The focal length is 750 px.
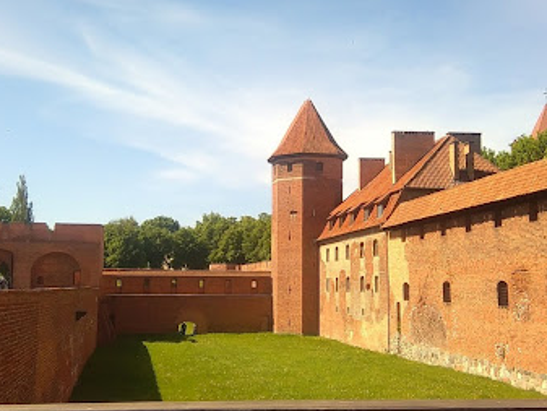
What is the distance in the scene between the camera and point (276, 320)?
43.0m

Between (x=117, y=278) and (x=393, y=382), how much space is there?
27.1m

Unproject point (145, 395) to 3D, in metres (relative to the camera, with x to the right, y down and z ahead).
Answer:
(-3.03, 4.49, 17.63)

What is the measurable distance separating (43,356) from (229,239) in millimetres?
64248

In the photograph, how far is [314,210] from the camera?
140 feet

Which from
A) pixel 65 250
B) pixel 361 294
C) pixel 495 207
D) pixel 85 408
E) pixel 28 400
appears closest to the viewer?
pixel 85 408

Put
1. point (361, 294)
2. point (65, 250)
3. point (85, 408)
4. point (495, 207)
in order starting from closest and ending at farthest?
point (85, 408) → point (495, 207) → point (361, 294) → point (65, 250)

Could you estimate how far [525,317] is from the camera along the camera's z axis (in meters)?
18.8

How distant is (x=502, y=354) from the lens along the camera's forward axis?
65.5 ft

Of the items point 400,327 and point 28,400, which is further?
point 400,327

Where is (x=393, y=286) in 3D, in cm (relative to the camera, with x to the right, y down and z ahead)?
(463, 313, 2887)

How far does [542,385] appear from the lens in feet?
58.2

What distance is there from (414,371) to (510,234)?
5.76 meters

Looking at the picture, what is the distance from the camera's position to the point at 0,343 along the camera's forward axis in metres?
8.14

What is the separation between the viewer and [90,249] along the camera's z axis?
4104cm

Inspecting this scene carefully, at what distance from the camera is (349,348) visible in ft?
106

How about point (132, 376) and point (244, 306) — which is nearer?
point (132, 376)

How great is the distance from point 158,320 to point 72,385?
83.2 ft

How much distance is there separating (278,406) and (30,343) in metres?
9.38

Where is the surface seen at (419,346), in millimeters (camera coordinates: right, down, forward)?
(5042, 4877, 25902)

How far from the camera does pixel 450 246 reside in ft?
76.7

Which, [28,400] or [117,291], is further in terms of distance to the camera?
[117,291]

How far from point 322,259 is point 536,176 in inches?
945
